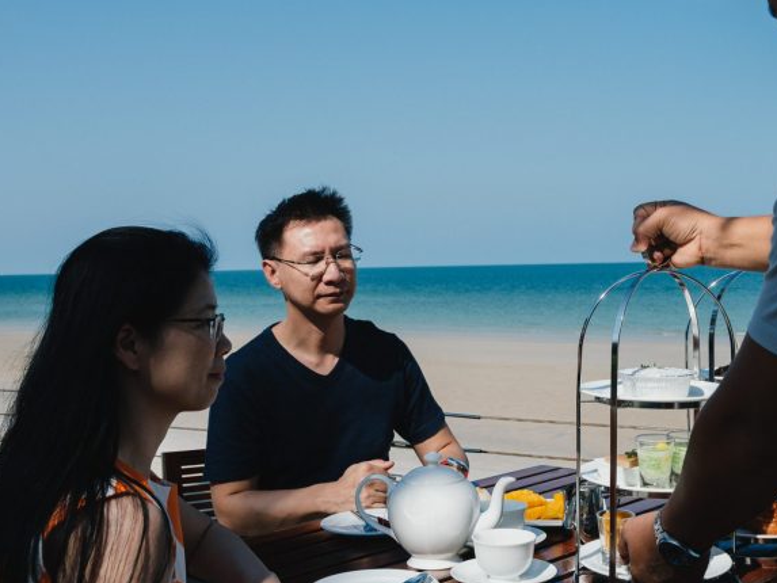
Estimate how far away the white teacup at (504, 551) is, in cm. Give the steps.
Edges: (474, 554), (534, 554)
Physical size ≈ 11.5 cm
Size in pixels = 534 - 474 = 60 px
Focal length ≈ 1050 px
Distance from the camera = focal length * physical size / size in pixels = 1050 * 11.5 / 60 = 201.2 cm
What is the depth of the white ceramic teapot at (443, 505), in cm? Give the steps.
Edges: (355, 510), (502, 510)
Physical size ≈ 30.3 cm
Size in pixels = 502 - 355 = 147 px
Distance from the camera = focal length * physical size / size in pixels = 1050 * 30.3 / 147 = 216.4 cm
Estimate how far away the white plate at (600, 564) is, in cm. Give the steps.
Edges: (577, 555), (733, 566)
Physical size ≈ 30.8 cm
Size in pixels = sqrt((733 - 577)^2 + (566 - 555)^2) = 156 px
Distance from the camera = focal length * physical size / size in pixels = 1050 * 30.8 / 156 = 207.3 cm
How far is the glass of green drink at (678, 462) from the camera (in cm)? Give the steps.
Edges: (675, 432), (675, 486)
Physical size ≈ 10.8 cm
Size in pixels = 486 - 432 = 54 px
Distance from the camera = focal length * physical size / size in pixels = 1050 * 10.8 / 54 = 210.0 cm
